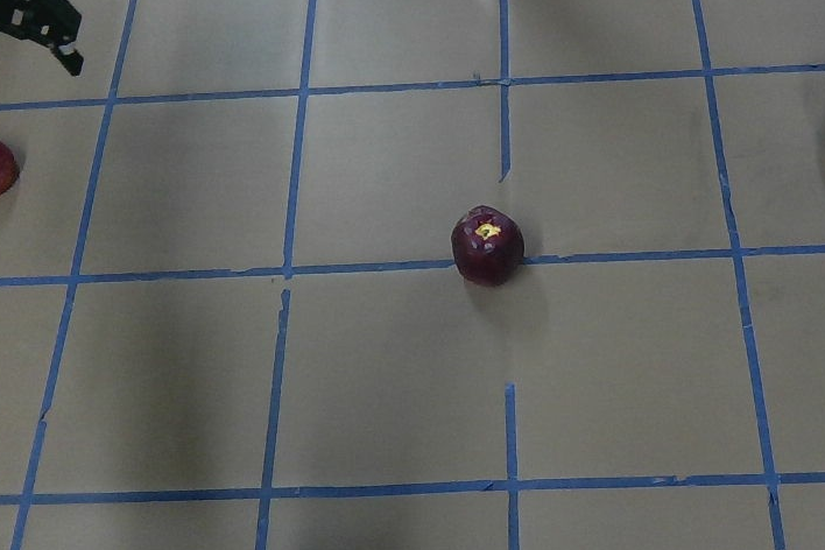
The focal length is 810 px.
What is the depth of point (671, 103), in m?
0.955
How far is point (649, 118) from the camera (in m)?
0.948
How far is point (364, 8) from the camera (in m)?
1.042
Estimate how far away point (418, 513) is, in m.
0.777
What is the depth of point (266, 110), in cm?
98.8
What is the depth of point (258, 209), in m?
0.933
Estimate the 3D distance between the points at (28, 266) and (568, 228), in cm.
60.3
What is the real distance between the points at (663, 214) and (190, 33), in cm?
64.0
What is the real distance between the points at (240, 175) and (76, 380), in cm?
28.5
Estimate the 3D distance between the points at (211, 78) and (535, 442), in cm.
59.6
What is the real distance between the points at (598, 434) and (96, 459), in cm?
50.4
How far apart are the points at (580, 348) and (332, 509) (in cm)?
29.2
